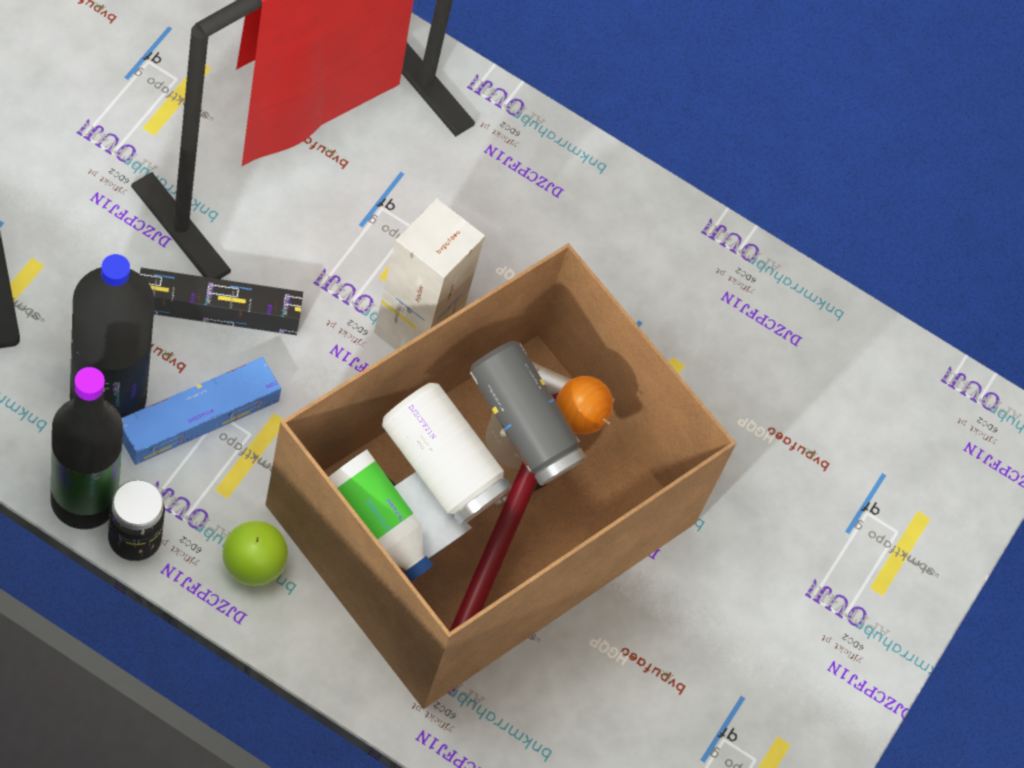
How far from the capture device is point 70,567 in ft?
13.549

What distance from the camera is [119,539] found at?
3.205m

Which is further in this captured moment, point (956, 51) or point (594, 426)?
point (956, 51)

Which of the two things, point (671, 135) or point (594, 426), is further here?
point (671, 135)

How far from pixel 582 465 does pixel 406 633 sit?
1.187 ft

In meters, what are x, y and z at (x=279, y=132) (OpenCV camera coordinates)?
(-0.269, -0.291, 3.363)

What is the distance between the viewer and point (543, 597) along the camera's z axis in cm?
316.9

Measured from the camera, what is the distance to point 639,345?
3.243 metres

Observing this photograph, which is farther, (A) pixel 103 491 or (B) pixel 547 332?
(B) pixel 547 332

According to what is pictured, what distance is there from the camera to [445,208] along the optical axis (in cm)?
325.1

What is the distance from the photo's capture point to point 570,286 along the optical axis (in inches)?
130.28

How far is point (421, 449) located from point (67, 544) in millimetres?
428

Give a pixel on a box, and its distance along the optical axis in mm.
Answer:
(199, 410), 3307 mm

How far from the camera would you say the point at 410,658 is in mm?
3169

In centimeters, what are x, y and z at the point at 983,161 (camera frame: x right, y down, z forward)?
(75.9, -35.8, 467.2)

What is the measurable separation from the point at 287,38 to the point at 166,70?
1.299 ft

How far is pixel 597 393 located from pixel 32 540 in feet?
4.003

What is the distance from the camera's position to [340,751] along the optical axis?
4068 millimetres
